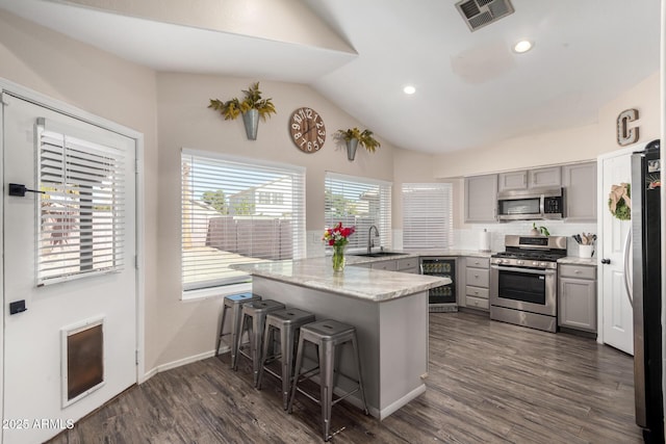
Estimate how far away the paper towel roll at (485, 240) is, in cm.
525.4
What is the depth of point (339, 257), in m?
2.800
